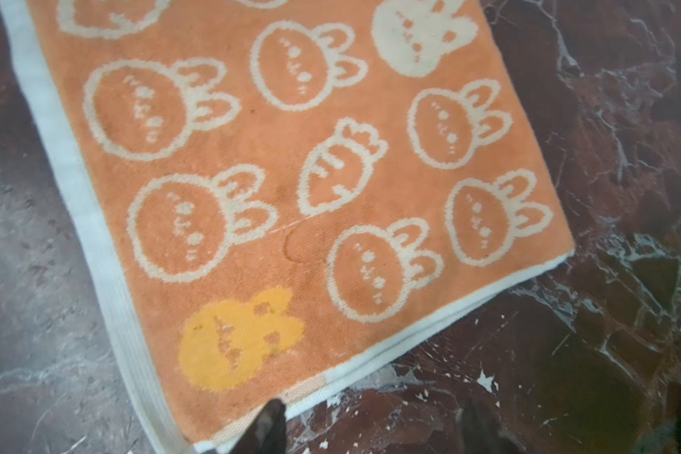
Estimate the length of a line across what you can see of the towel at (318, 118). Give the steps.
Physical span: about 25.6 cm
Endpoints: (67, 208), (499, 54)
Span in the image = sqrt((499 - 67)^2 + (208 - 54)^2) = 459 px
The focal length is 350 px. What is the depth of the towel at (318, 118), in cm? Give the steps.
Distance = focal length * physical span / span in the image = 350 * 25.6 / 459 = 19.5 cm
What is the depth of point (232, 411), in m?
0.169
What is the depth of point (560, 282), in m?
0.233
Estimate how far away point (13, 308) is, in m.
0.156
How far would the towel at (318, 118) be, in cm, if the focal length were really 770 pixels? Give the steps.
Distance = focal length * physical span / span in the image = 770 * 25.6 / 459 = 42.9 cm
